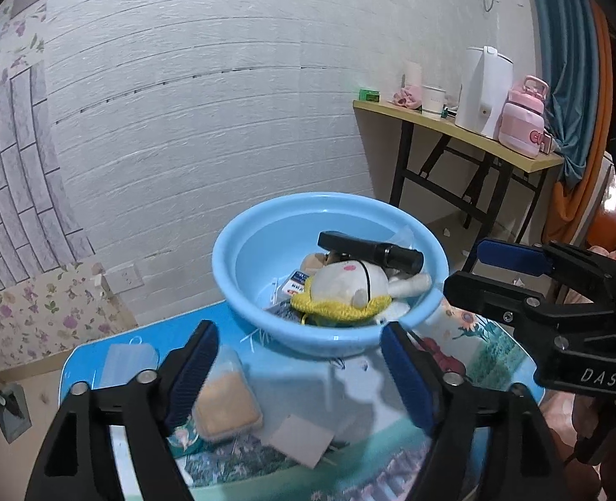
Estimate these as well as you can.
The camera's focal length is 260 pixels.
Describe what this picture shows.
A black gripper reaches over a printed tabletop holding a round tub filled with mixed items including a plush toy, with a white brick wall and a narrow side table behind.
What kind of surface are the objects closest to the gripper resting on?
They are resting on a table with a colourful, mostly blue and green printed cover.
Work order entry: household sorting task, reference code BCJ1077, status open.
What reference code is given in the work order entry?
The reference code is BCJ1077.
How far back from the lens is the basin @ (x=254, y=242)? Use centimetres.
32.8 cm.
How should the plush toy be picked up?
Gently, with a soft squeeze around its body.
